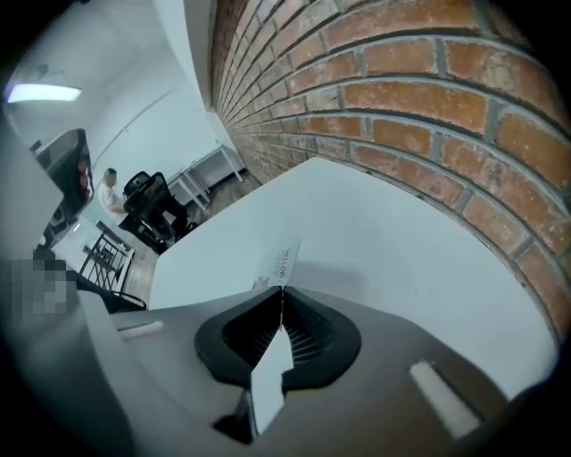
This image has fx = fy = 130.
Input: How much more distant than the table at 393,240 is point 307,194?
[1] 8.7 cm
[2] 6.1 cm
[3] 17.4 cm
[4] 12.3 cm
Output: 4
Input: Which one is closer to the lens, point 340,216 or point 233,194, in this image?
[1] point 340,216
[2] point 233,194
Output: 1
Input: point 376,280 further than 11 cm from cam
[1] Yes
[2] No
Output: 1
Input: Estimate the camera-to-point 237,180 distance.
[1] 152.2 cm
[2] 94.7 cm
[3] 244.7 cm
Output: 3
